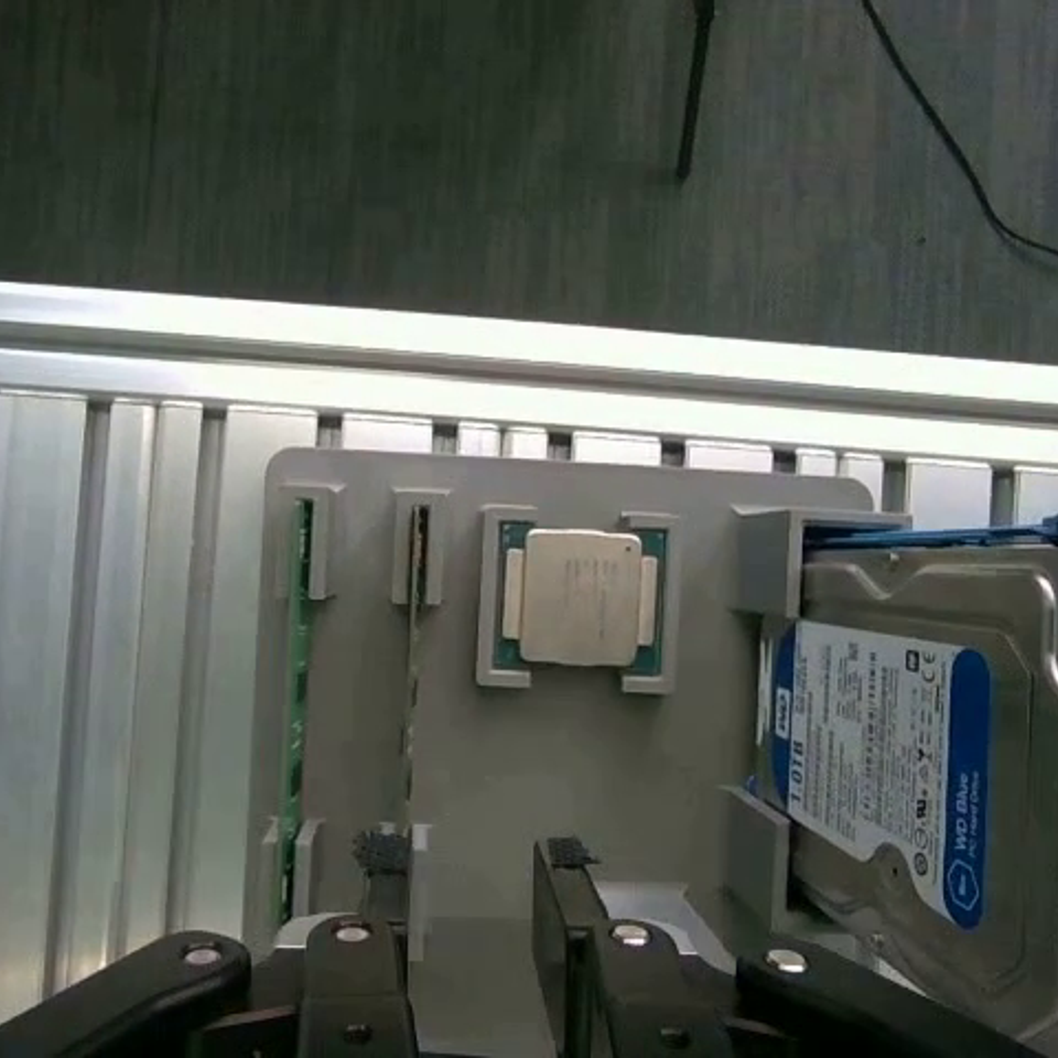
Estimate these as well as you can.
Q1. For a 1.9 centimetres opening, is the square silver processor seen at (580, 578) narrow enough? Write 1 for yes and 0 for no.
A1. 0

Q2. What's the 3D distance the square silver processor seen at (580, 578) to the hard drive seen at (940, 759) (cm)? Leave out the unit.
A2. 11.5

